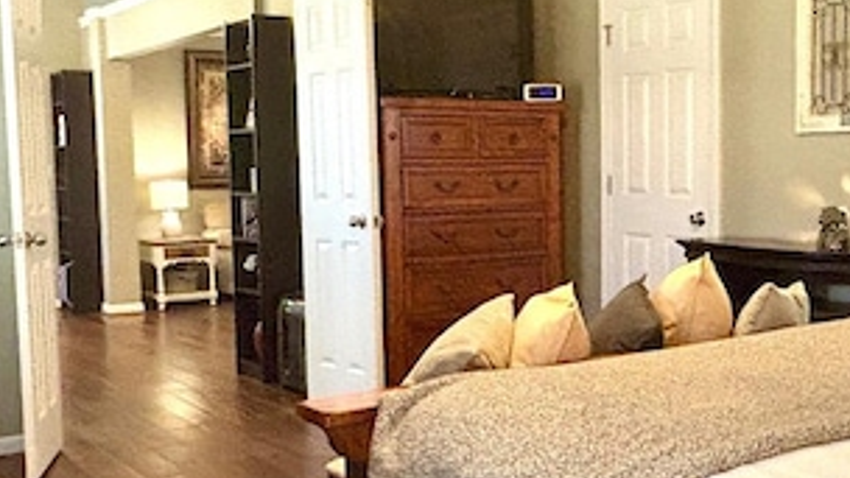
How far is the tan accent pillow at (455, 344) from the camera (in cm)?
225.6
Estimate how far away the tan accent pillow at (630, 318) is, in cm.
258.6
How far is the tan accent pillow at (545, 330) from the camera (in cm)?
235.5
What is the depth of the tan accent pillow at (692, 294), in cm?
272.9
